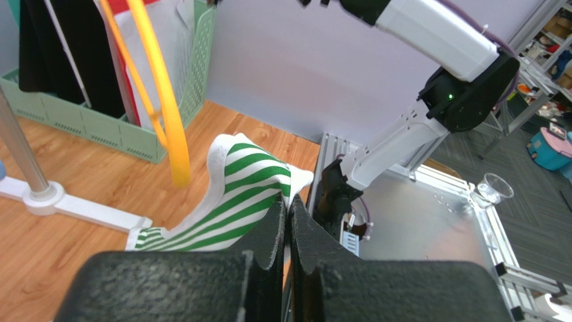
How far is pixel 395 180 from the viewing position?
0.855m

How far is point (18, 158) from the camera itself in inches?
16.51

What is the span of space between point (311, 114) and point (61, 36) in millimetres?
590

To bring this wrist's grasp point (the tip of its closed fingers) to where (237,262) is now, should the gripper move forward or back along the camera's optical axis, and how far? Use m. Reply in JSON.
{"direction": "back", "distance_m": 0.115}

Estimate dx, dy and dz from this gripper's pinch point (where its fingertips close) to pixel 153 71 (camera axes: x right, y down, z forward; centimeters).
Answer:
(-10.0, -8.7, 6.3)

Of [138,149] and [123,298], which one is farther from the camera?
[138,149]

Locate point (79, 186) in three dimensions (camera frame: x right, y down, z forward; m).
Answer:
(-0.407, 0.043, 0.556)

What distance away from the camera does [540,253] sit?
2.050 metres

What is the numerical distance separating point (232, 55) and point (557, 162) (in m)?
3.621

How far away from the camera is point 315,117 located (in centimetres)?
86.2

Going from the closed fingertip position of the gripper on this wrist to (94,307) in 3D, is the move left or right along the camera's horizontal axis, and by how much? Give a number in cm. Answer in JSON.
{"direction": "left", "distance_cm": 2.0}

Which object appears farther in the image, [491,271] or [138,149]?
[491,271]

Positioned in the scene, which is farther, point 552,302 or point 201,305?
point 552,302

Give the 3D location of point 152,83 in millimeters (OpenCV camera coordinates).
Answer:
(-276, -161, 578)

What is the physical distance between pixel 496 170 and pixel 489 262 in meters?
2.395

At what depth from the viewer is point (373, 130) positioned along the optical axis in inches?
34.21

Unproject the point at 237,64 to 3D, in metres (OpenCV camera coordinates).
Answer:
(-0.144, -0.269, 0.786)

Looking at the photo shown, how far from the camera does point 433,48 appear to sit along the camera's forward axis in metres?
0.375

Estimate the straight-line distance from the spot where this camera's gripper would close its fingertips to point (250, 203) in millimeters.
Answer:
24

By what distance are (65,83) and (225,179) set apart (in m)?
0.585

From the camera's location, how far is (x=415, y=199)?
32.40 inches

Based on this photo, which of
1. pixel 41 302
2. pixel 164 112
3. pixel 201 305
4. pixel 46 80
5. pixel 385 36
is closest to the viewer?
pixel 201 305

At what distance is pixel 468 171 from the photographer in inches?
98.96

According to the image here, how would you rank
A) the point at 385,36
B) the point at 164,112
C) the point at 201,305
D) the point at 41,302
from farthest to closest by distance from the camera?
the point at 385,36 → the point at 41,302 → the point at 164,112 → the point at 201,305

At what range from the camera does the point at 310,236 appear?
0.090m

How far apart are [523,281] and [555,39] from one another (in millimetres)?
5071

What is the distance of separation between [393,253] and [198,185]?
47.2 cm
